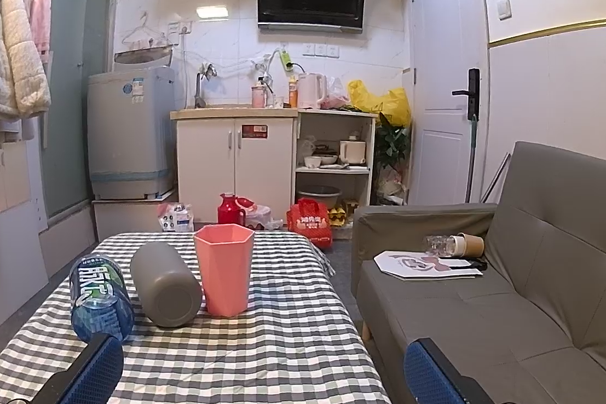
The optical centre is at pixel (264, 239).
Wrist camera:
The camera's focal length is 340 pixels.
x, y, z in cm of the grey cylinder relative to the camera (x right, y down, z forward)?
[-10.1, 5.7, 34.7]
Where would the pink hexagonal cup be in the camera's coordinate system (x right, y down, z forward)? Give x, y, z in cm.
[-4.3, 0.9, 35.6]
